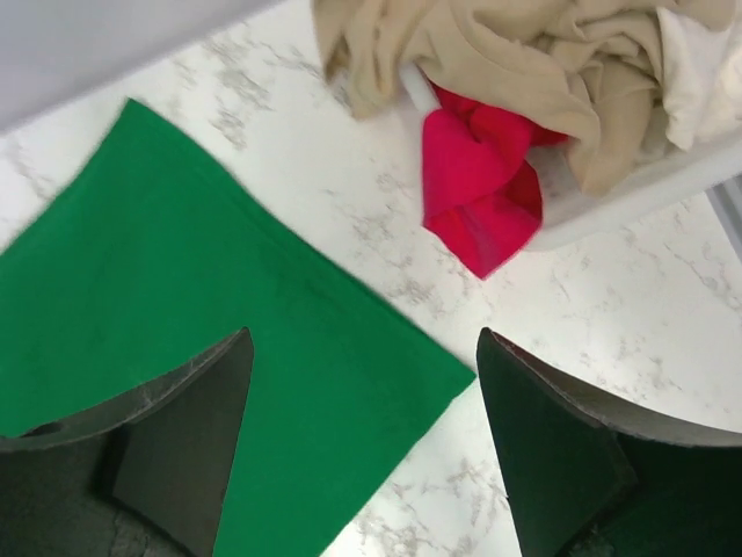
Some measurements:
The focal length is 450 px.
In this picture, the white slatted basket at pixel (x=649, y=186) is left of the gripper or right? Right
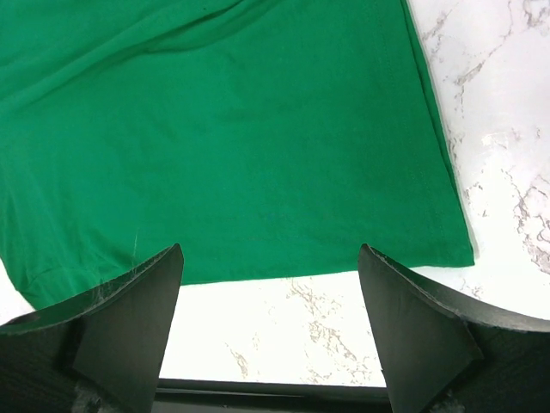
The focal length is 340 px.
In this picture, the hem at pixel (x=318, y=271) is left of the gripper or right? Right
